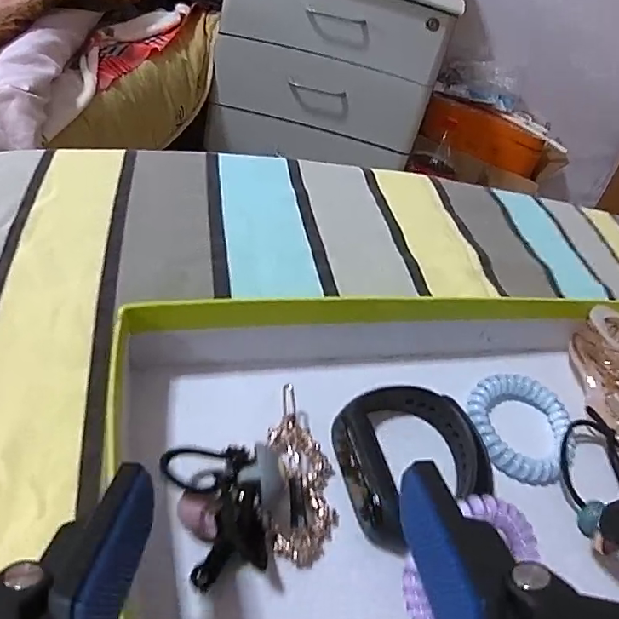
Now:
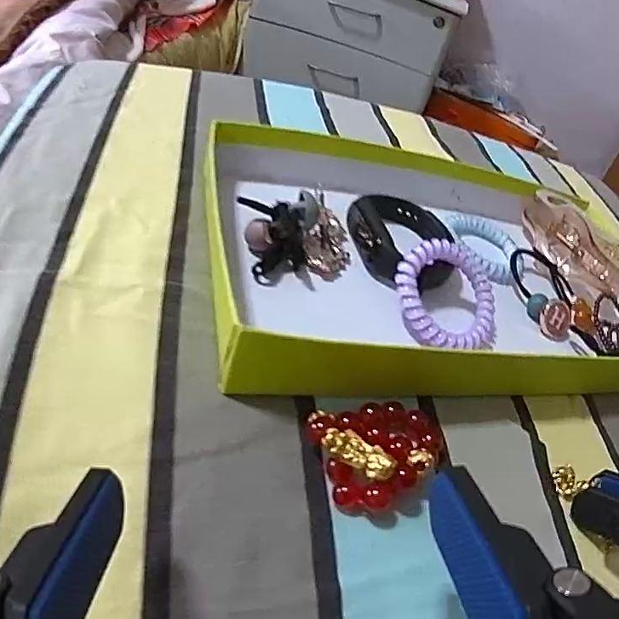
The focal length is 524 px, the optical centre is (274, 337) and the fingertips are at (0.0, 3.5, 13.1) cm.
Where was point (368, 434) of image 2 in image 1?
out of view
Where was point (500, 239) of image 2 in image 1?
[544, 401]
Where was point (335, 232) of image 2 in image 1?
[313, 477]
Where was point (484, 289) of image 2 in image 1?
[525, 520]
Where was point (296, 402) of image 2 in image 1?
out of view
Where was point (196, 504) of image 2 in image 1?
out of view
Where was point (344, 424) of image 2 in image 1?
out of view
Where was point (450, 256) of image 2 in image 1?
[481, 488]
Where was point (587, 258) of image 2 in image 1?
out of view
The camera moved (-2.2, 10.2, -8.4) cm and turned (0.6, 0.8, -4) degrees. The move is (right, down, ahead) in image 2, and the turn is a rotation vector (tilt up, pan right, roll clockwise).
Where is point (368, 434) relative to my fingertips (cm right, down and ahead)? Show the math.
Match in image 1: out of view, so can't triangulate
Depth by eye ≈ 18.0 cm
Right of the camera = (x - centre x) * depth / focal length = (368 - 274) * 18.0 / 524 = 3.2 cm
Down from the camera = (y - centre y) * depth / focal length = (434 - 337) * 18.0 / 524 = 3.3 cm
Offset = (right, down, depth) - fingertips = (3.2, 3.3, 18.0) - (0.0, 3.5, 13.1) = (3.2, -0.2, 4.9) cm
If I closed now, would that point be between the fingertips? no
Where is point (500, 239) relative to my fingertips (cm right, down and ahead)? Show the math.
Match in image 1: (544, 401)
Lens distortion: too large to triangulate
Depth by eye ≈ 30.1 cm
Right of the camera ≈ 14.0 cm
Down from the camera ≈ -6.1 cm
Offset = (right, down, depth) - fingertips = (14.0, -6.1, 30.1) - (0.0, 3.5, 13.1) = (14.0, -9.6, 17.0) cm
If I closed now, would that point be between the fingertips? no
